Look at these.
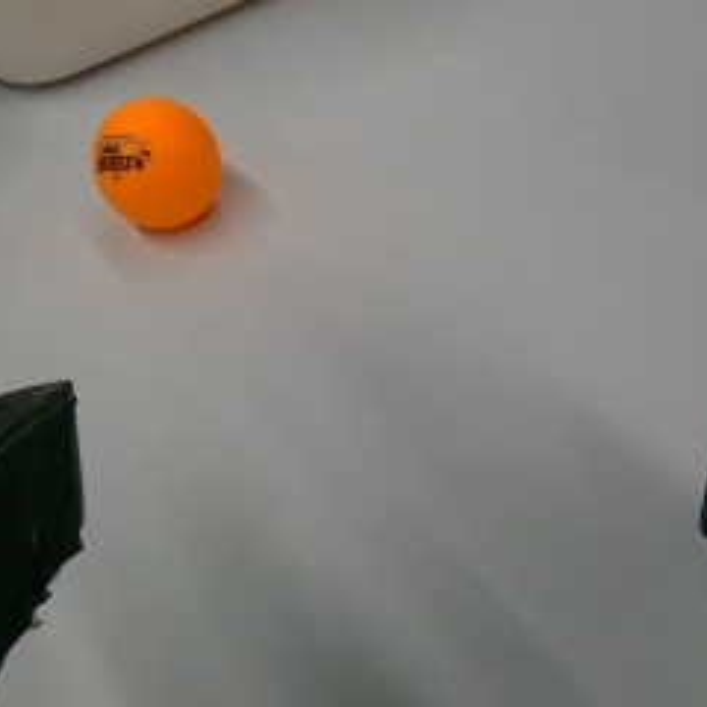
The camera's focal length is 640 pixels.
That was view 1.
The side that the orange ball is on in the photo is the left.
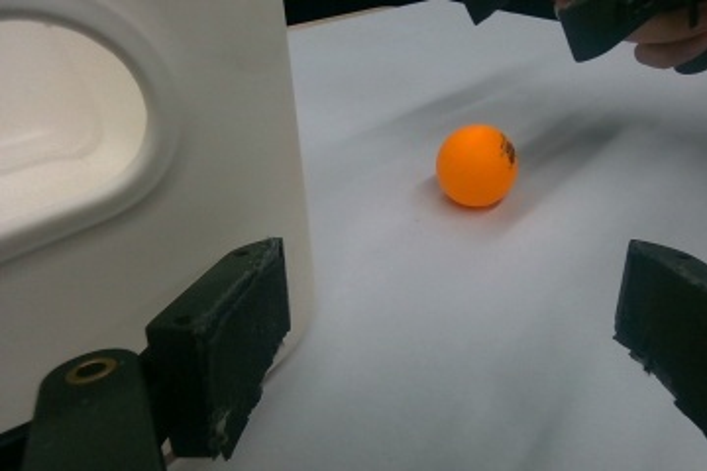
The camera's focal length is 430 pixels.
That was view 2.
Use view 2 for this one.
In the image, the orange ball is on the right.
